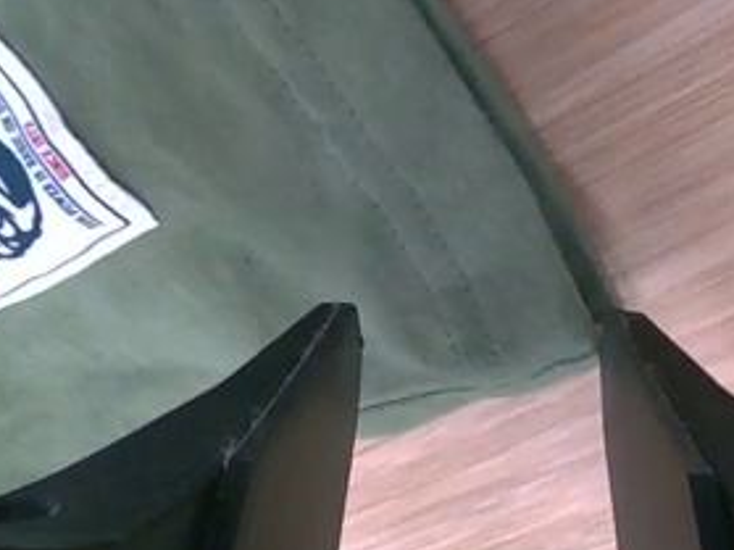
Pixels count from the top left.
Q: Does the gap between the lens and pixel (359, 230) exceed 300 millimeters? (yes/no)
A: No
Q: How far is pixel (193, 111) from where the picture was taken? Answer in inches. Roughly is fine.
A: Approximately 6 inches
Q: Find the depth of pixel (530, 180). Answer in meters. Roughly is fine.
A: Approximately 0.15 meters
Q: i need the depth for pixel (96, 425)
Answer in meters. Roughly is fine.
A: Approximately 0.19 meters
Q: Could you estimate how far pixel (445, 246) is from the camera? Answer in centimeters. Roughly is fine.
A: Approximately 16 centimeters
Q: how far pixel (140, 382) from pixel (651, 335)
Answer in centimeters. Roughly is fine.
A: Approximately 9 centimeters
